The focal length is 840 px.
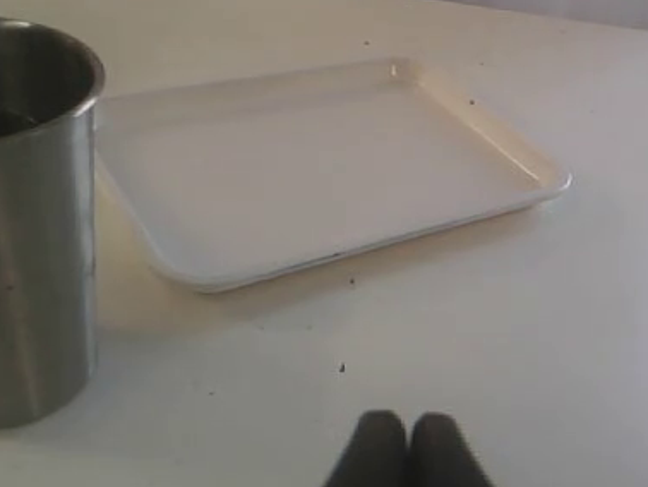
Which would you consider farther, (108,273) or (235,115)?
(235,115)

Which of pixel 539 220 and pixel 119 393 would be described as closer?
pixel 119 393

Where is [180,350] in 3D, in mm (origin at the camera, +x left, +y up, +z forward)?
(58, -44, 353)

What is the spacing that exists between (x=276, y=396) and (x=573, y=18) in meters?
0.53

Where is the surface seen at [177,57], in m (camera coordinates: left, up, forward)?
(0.097, 0.124, 0.582)

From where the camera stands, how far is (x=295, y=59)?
0.60 metres

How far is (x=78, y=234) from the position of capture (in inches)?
11.29

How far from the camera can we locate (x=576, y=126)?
0.55 metres

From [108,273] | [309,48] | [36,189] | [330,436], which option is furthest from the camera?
[309,48]

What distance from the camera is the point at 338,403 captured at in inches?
13.09

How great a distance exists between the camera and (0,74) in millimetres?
305

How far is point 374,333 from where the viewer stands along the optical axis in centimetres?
36.8

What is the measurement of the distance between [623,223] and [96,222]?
0.28m

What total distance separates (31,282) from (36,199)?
0.03 meters

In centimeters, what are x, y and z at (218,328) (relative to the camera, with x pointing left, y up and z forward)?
(4.5, -3.6, 36.6)

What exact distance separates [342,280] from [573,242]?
130mm

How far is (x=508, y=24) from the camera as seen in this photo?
2.280 feet

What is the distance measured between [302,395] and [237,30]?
1.222 ft

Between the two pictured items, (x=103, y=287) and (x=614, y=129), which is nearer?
(x=103, y=287)

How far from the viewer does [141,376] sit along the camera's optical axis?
34.0cm

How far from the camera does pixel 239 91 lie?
20.95 inches

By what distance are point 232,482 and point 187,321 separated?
0.09 meters

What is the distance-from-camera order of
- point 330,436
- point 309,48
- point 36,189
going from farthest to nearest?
point 309,48, point 330,436, point 36,189
